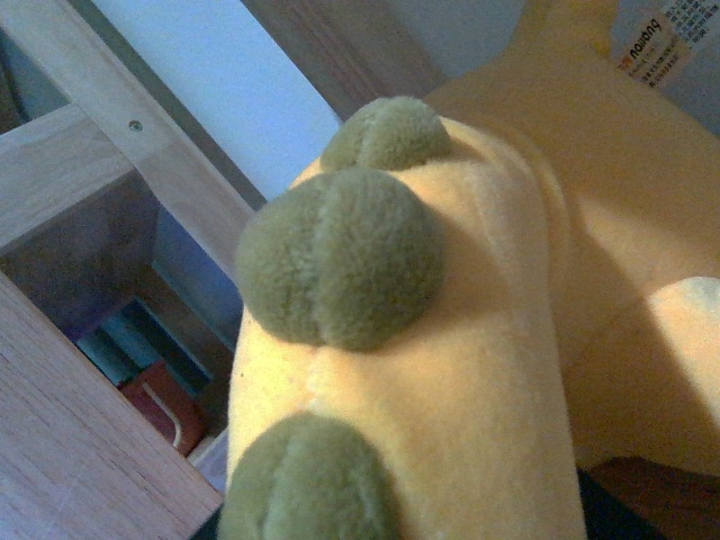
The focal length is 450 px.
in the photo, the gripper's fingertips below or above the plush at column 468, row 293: below
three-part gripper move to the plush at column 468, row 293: 7 mm right; 37 mm up; 24 mm back
